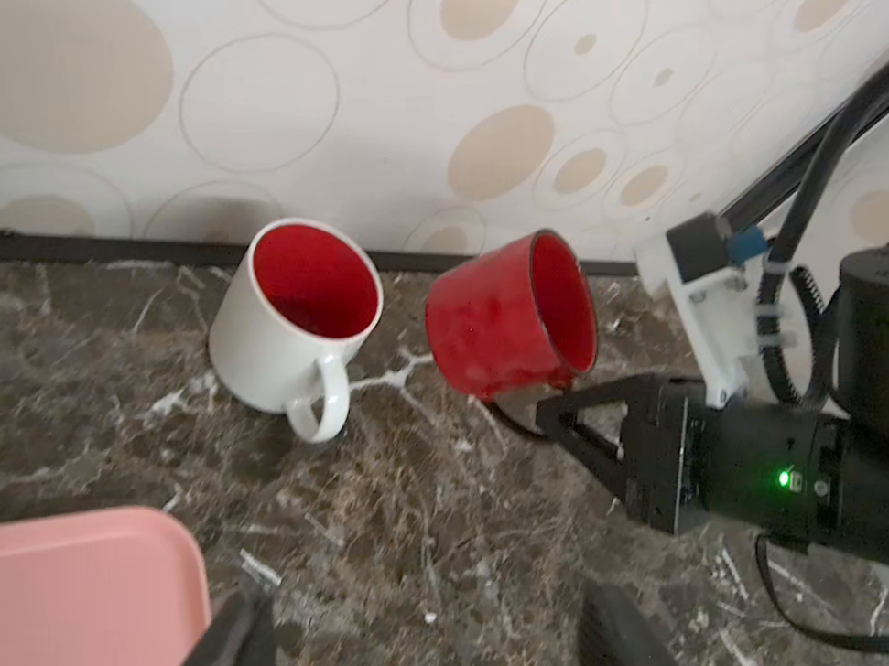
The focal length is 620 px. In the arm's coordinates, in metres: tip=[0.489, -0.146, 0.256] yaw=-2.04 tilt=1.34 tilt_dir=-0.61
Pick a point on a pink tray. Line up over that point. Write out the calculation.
Pink tray: at (53, 616)
Going straight down, the gripper lands: below the picture
Error right in the picture ≈ -0.050 m
Error up in the picture ≈ 0.069 m
Picture right, in the arm's axes = (cos(yaw), sin(yaw)) = (cos(-2.04), sin(-2.04)) = (-0.452, -0.892)
Picture up, in the arm's axes = (-sin(yaw), cos(yaw)) = (0.892, -0.452)
Move = error right × picture right + error up × picture up = -0.050 × (-0.452, -0.892) + 0.069 × (0.892, -0.452) = (0.084, 0.013) m
Goal = tip + move = (0.489, -0.146) + (0.084, 0.013) = (0.573, -0.133) m
Length of the move = √(0.084² + 0.013²) = 0.085 m
Already lined up (within 0.02 m)? 0.085 ≥ 0.02, so no
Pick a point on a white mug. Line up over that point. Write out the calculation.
White mug: at (298, 250)
Going straight down, the gripper lands: below the picture
Error right in the picture ≈ 0.007 m
Error up in the picture ≈ 0.257 m
Picture right, in the arm's axes = (cos(yaw), sin(yaw)) = (cos(-2.04), sin(-2.04)) = (-0.452, -0.892)
Picture up, in the arm's axes = (-sin(yaw), cos(yaw)) = (0.892, -0.452)
Move = error right × picture right + error up × picture up = 0.007 × (-0.452, -0.892) + 0.257 × (0.892, -0.452) = (0.226, -0.122) m
Goal = tip + move = (0.489, -0.146) + (0.226, -0.122) = (0.715, -0.268) m
Length of the move = √(0.226² + (-0.122)²) = 0.257 m
Already lined up (within 0.02 m)? 0.257 ≥ 0.02, so no
